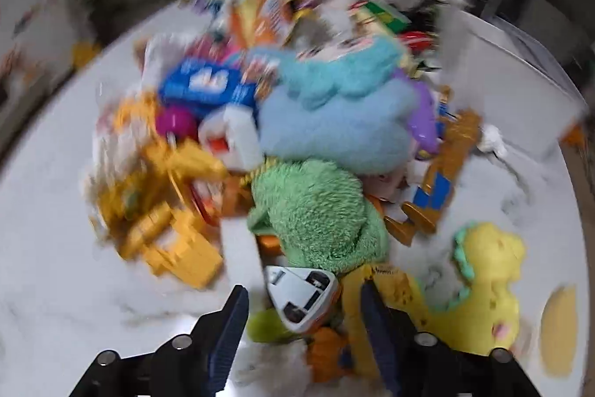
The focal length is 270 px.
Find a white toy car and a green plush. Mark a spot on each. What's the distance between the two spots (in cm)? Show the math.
White toy car: pixel (302, 292), depth ~ 12.7 cm
Green plush: pixel (315, 218), depth ~ 11.9 cm
Offset across the image ~ 3.6 cm
Depth offset = 12.7 - 11.9 = 0.8 cm
Straight-line distance = sqrt(offset across the image**2 + depth offset**2) = sqrt(3.6**2 + 0.8**2) = 3.7 cm
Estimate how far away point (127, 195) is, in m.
0.16
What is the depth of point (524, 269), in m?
0.18
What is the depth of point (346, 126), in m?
0.10
